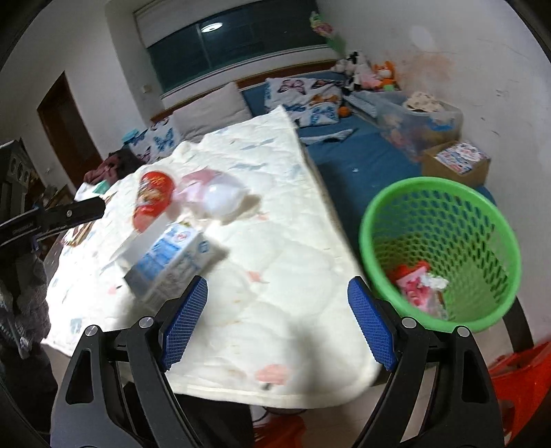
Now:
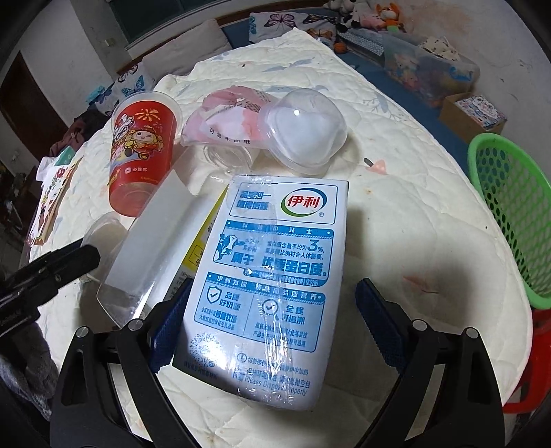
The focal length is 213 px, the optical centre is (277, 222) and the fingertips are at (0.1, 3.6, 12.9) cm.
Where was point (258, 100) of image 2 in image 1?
[210, 179]
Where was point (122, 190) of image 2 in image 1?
[139, 218]
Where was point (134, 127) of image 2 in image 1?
[150, 186]
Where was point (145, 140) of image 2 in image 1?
[154, 195]
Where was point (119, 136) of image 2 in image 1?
[142, 190]
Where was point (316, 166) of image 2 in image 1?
[226, 216]
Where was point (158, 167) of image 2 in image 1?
[159, 209]
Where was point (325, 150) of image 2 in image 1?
[231, 208]
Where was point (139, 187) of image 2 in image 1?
[147, 218]
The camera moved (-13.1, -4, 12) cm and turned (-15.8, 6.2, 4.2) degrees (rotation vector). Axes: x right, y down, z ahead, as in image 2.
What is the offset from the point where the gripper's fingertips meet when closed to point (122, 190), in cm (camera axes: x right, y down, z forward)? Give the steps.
Same point in image 1: (139, 218)
Lens distortion: too large to triangulate
Depth by eye ≈ 13.5 cm
Right of the camera ≈ -12.3 cm
Down from the camera ≈ -2.6 cm
From the fingertips = (right, down, depth) - fingertips = (-12.3, -2.6, 13.5) - (0.1, 3.6, 12.9) = (-12.4, -6.2, 0.6) cm
Would the fingertips close on that exact spot? no
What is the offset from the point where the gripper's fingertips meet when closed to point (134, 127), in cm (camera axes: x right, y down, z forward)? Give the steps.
Same point in image 1: (150, 186)
Lens distortion: too large to triangulate
Depth by eye ≈ 14.8 cm
Right of the camera ≈ -13.0 cm
Down from the camera ≈ -8.7 cm
From the fingertips = (right, down, depth) - fingertips = (-13.0, -8.7, 14.8) - (0.1, 3.6, 12.9) = (-13.1, -12.3, 1.9) cm
Would the fingertips close on that exact spot? no
